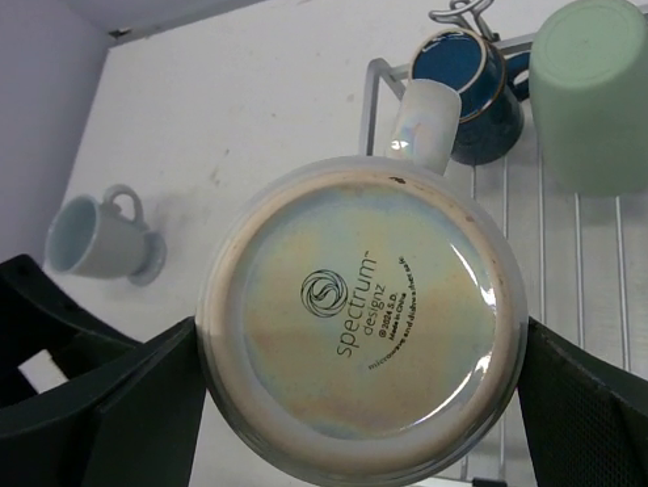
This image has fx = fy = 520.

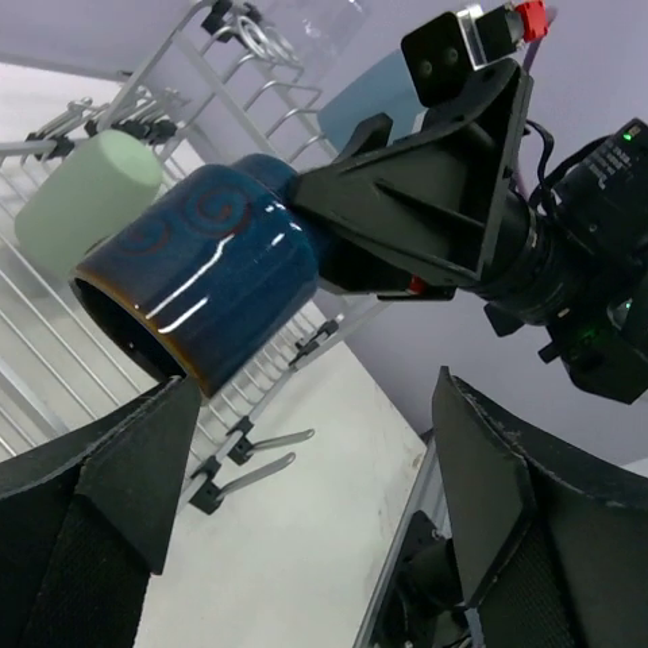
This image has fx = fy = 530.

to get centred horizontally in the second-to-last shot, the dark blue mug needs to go left.
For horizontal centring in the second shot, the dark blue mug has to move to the right.
